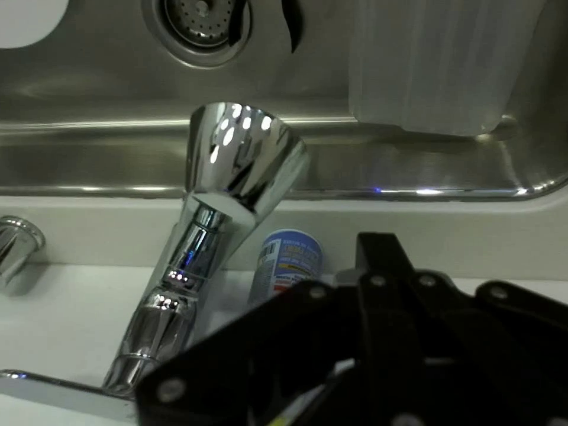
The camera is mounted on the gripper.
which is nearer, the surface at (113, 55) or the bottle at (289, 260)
The nearer one is the bottle at (289, 260).

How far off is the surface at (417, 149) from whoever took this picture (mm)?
452 mm.

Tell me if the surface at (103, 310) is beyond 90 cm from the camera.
no

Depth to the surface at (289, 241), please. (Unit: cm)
41.7 cm or so.

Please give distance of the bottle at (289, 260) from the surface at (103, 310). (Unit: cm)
~22.3 cm

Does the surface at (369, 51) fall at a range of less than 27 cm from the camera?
no

